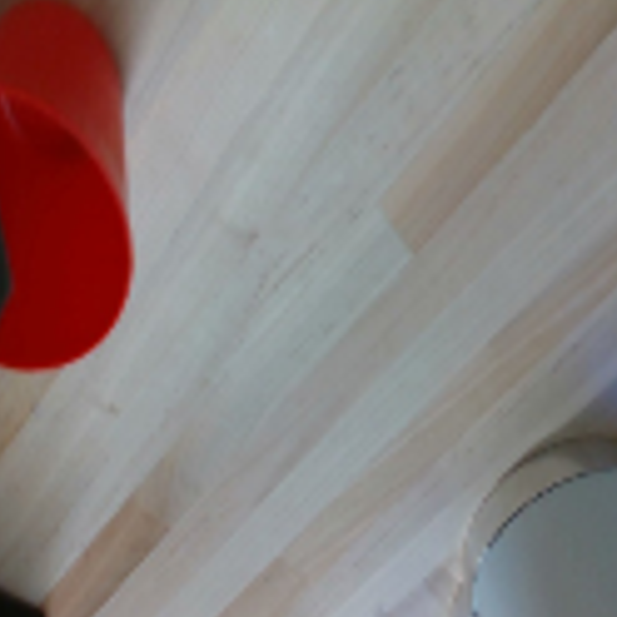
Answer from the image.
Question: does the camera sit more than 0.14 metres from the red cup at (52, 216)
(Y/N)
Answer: Y

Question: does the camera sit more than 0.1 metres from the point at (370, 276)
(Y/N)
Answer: Y

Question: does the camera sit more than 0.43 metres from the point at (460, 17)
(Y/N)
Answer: N

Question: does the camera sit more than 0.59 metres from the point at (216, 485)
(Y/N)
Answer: N

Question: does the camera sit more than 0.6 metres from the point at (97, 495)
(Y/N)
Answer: N

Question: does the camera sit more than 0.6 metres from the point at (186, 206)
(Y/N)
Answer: N

